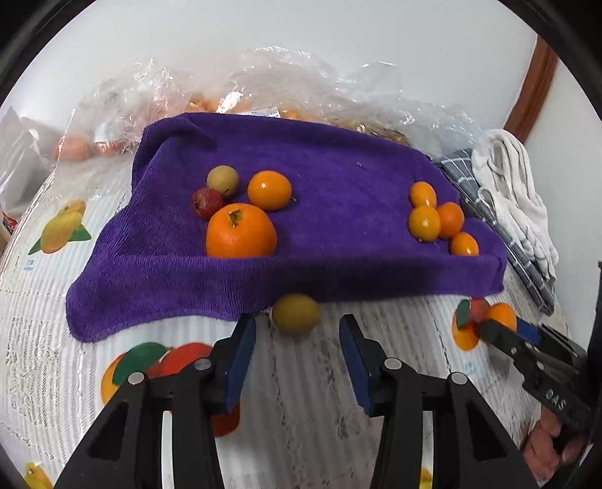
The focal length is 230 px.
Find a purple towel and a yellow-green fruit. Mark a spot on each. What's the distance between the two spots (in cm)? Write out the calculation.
Purple towel: pixel (339, 181), depth ≈ 22.8 cm
Yellow-green fruit: pixel (296, 313), depth ≈ 11.4 cm
Gap in the image plane ≈ 11.8 cm
Depth gap = 22.8 − 11.4 = 11.4 cm
Distance = √(gap in the image plane² + depth gap²) = √(11.8² + 11.4²) = 16.4 cm
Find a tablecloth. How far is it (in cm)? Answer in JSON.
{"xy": [301, 414], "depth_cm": 10.1}
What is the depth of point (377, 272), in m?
0.128
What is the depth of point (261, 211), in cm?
13.0
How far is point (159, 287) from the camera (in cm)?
9.9
